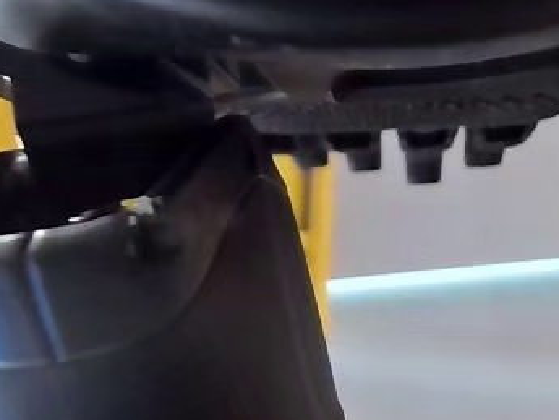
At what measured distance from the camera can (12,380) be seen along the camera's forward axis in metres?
0.07

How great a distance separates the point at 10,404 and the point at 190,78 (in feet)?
0.17

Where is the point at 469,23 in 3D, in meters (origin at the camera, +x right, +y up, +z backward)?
(0.023, 0.023, -0.057)

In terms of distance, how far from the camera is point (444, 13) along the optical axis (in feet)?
0.19

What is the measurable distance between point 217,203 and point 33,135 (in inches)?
1.34

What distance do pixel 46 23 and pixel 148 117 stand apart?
0.69 inches

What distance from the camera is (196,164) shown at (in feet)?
0.23

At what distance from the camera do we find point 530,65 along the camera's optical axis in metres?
0.06

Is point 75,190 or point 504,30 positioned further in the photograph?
point 75,190

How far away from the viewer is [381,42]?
0.06 meters

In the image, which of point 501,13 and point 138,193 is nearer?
point 501,13

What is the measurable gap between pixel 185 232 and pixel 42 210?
1.26 inches

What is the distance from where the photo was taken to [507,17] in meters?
0.06

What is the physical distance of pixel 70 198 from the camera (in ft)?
0.26

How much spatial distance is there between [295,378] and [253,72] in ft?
0.15

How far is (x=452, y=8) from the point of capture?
5.8 centimetres

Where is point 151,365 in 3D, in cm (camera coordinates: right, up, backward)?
(-1.4, -1.7, -5.7)

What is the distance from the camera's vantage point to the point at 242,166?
0.08m

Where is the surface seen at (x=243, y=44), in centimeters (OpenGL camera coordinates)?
(-0.5, 2.2, -6.5)

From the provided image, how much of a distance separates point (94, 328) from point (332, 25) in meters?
0.04
